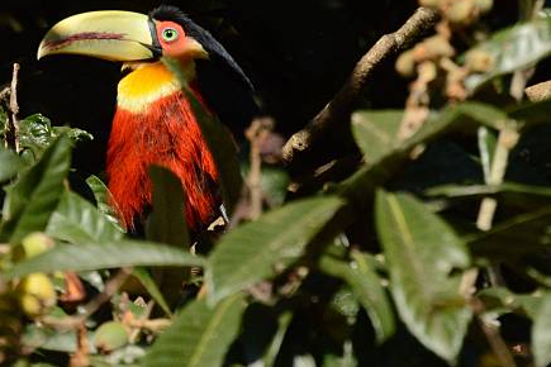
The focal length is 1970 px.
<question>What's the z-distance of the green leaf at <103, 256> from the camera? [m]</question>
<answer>1.27</answer>
